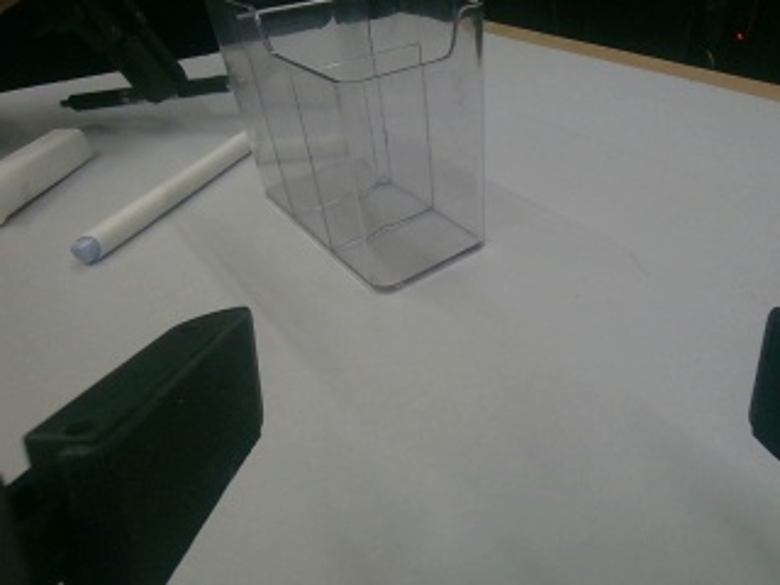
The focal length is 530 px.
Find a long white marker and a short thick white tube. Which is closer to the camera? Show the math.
Long white marker: at (113, 232), depth ≈ 25.5 cm
Short thick white tube: at (8, 184), depth ≈ 28.4 cm
Compare the depths: 25.5 < 28.4
Answer: long white marker
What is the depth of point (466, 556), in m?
0.134
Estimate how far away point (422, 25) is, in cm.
21.3
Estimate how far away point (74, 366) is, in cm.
19.5
